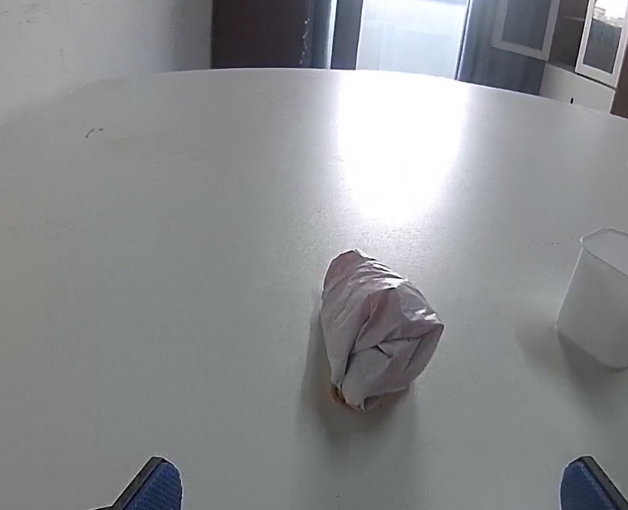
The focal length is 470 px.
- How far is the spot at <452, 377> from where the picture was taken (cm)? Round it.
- About 22 cm.
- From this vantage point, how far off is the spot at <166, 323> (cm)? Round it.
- About 25 cm.
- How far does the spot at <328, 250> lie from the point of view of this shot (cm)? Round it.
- About 32 cm.
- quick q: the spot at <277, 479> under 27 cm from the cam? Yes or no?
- Yes.
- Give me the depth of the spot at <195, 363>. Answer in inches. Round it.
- About 9 in.
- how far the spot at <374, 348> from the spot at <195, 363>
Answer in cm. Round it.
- About 10 cm.
